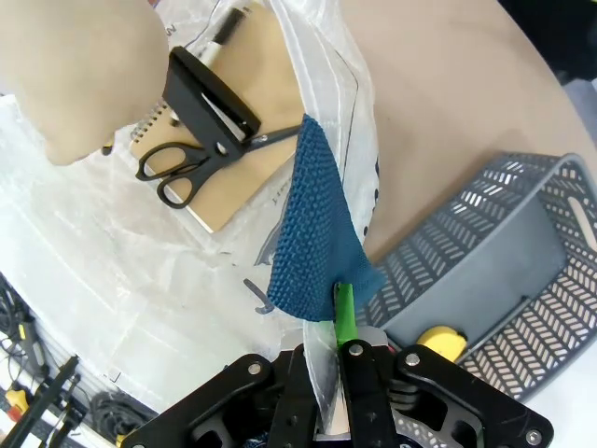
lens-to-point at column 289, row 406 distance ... 8.0 cm
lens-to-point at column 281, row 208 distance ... 37.1 cm
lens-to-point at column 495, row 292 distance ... 39.5 cm
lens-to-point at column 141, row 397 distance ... 47.8 cm
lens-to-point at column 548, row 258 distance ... 37.5 cm
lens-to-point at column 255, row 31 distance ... 29.9 cm
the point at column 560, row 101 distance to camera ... 31.0 cm
